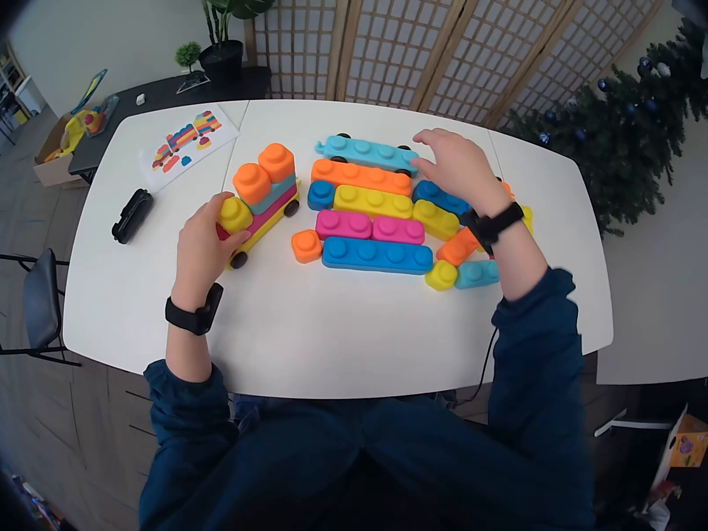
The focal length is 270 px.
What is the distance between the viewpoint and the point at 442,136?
0.32 meters

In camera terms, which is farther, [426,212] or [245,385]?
[426,212]

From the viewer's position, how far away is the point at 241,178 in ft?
1.03

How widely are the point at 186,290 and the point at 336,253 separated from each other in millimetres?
222

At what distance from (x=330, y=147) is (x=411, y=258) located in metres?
0.24

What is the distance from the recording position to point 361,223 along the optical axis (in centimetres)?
42.5

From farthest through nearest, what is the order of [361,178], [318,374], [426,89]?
[426,89]
[361,178]
[318,374]

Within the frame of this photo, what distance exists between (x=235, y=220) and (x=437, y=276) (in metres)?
0.32

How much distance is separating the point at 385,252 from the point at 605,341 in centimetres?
73.5

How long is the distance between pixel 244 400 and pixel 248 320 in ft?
0.57

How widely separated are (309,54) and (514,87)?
938mm

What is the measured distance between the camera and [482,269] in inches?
16.95

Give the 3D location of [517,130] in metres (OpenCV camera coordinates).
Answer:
(0.754, -0.620, 0.980)

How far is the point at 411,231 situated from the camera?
432 mm

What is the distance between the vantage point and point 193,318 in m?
0.27

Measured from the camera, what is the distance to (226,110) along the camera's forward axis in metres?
0.49

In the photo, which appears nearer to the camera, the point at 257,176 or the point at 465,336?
the point at 257,176

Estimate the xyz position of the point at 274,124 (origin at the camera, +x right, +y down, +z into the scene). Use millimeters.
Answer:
(-171, -297, 505)

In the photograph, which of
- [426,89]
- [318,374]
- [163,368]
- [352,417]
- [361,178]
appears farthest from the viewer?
[426,89]

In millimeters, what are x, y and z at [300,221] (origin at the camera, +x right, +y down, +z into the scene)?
(-90, -73, 449)

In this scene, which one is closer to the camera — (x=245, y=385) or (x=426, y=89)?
(x=245, y=385)

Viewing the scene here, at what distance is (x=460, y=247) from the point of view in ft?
1.44

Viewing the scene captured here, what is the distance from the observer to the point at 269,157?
32.3 cm
